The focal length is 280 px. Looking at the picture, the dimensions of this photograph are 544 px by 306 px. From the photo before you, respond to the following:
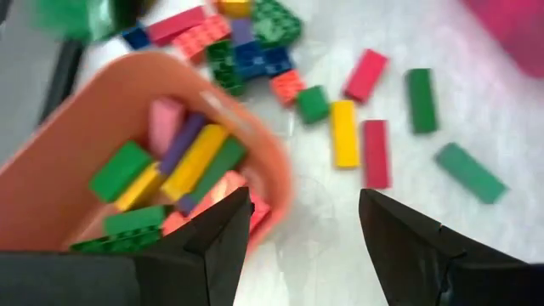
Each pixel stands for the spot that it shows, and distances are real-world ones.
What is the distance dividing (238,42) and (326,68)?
0.367ft

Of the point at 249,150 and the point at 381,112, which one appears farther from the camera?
the point at 381,112

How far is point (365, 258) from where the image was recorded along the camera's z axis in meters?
0.291

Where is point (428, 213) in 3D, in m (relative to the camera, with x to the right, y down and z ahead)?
(0.168, 0.063, 0.297)

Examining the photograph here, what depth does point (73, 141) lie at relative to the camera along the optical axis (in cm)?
23.5

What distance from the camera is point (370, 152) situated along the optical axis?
0.302m

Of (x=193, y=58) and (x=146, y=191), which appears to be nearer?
(x=146, y=191)

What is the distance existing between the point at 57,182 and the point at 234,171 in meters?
0.165

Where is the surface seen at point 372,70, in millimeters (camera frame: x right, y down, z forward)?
(114, -98, 318)

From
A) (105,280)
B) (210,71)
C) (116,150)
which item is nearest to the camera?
(105,280)

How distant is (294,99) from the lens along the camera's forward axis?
1.041 feet

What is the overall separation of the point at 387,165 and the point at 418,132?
5.7cm

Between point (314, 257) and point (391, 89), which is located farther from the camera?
point (391, 89)

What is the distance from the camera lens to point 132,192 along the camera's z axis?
284 millimetres

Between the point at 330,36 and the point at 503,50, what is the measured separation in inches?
8.22

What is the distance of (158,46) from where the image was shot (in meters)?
0.349

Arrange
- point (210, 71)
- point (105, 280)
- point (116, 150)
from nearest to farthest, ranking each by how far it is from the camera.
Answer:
point (105, 280)
point (116, 150)
point (210, 71)

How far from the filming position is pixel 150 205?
30.8 cm

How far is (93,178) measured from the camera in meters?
0.278

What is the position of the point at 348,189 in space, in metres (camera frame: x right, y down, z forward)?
(0.083, 0.038, 0.306)

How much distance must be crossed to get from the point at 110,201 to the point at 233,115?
160 mm

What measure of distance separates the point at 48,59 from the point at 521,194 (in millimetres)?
592

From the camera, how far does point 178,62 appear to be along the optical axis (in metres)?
0.217
